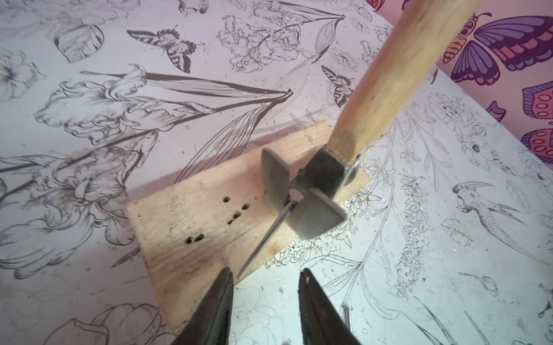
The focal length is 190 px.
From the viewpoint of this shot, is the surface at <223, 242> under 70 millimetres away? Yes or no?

no

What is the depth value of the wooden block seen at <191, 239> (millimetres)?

131

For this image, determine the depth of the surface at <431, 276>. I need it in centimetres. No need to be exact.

21

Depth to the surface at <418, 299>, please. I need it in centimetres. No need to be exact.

20

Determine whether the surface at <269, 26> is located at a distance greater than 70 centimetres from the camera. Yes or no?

no

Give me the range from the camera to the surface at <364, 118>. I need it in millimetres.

88

